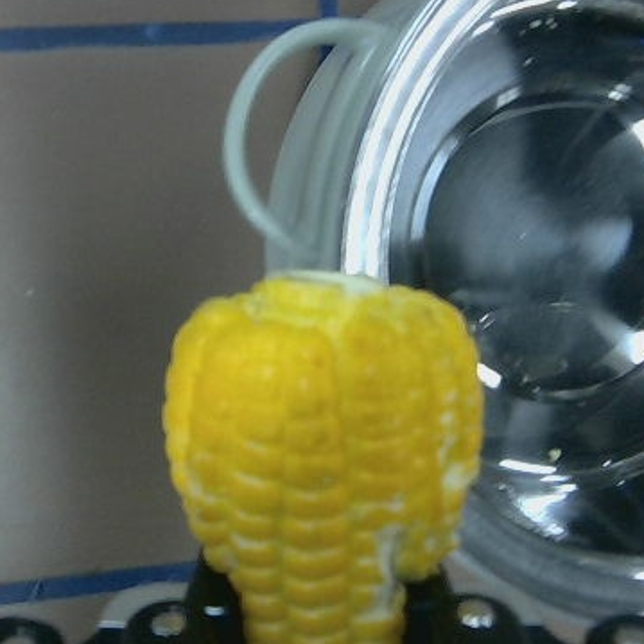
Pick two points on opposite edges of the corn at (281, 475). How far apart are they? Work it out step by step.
Physical span ≈ 4.6 cm
Edges: (173, 475), (474, 475)
Apparent span = 474 - 173 = 301 px
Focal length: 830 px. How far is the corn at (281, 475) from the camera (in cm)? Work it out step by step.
Distance = focal length * physical span / apparent span = 830 * 4.6 / 301 = 12.7 cm
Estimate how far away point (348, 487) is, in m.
0.117
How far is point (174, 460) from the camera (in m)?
0.127
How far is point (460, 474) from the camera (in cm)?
12.4
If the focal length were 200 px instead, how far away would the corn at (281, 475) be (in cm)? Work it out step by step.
Distance = focal length * physical span / apparent span = 200 * 4.6 / 301 = 3.1 cm
